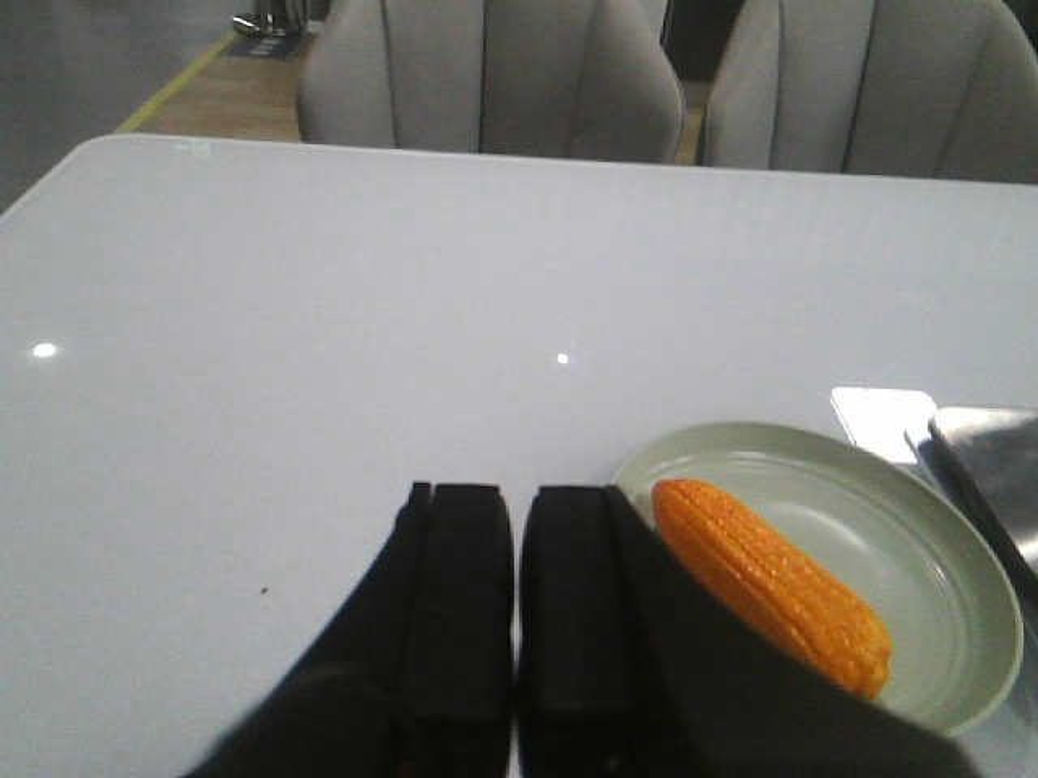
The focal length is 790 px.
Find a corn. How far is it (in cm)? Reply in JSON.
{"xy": [740, 558], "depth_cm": 36.9}
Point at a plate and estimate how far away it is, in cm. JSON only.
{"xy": [855, 511], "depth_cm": 44.5}
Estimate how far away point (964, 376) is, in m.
0.575
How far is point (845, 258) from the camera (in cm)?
71.5
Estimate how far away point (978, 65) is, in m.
1.072
